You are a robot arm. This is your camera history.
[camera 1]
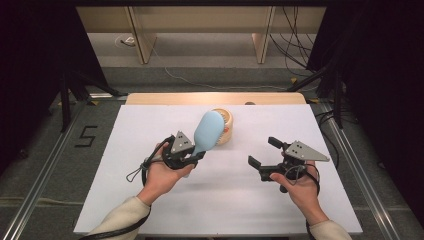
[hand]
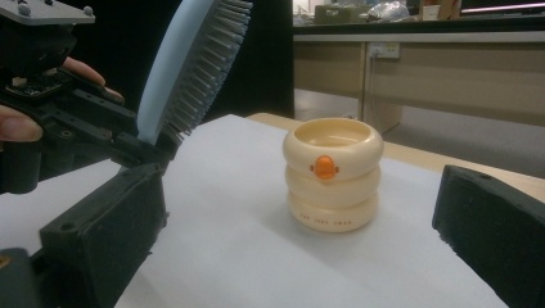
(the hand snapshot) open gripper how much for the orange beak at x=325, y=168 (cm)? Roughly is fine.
2
